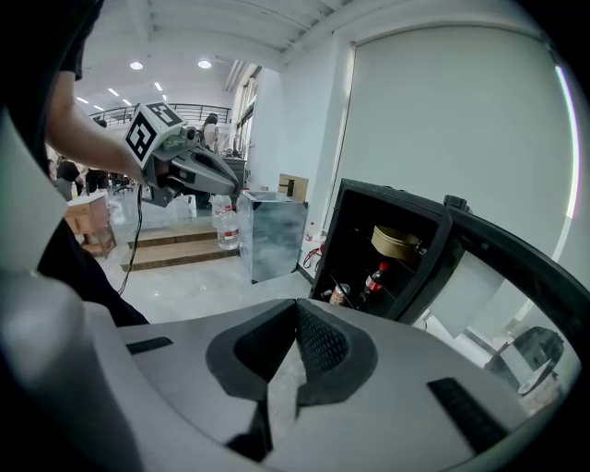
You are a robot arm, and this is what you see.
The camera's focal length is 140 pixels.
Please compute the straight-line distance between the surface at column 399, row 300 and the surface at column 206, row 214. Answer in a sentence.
Between the surface at column 399, row 300 and the surface at column 206, row 214, the distance is 2.60m.
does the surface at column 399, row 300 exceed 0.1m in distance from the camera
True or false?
True.
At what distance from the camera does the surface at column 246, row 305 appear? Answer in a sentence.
The distance between the lens and the surface at column 246, row 305 is 1.10m.
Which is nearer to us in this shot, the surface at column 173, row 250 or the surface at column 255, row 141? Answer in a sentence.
Of the two, the surface at column 173, row 250 and the surface at column 255, row 141, the one nearest the camera is the surface at column 173, row 250.
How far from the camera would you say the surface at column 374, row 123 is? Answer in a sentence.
The surface at column 374, row 123 is at a depth of 0.90m.
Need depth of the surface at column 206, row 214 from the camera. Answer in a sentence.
The surface at column 206, row 214 lies at roughly 2.11m from the camera.
